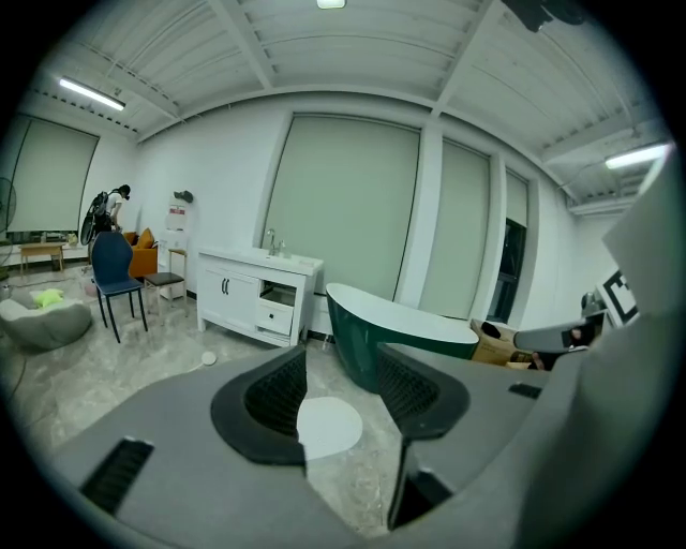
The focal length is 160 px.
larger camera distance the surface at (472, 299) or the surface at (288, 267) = The surface at (472, 299)
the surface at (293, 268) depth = 1.06 metres
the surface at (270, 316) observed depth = 1.11 metres
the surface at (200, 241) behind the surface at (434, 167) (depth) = 0.21 metres
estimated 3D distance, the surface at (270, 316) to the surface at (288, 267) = 0.40 metres
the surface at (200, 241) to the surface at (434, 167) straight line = 2.77 metres
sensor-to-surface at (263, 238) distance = 1.66 metres
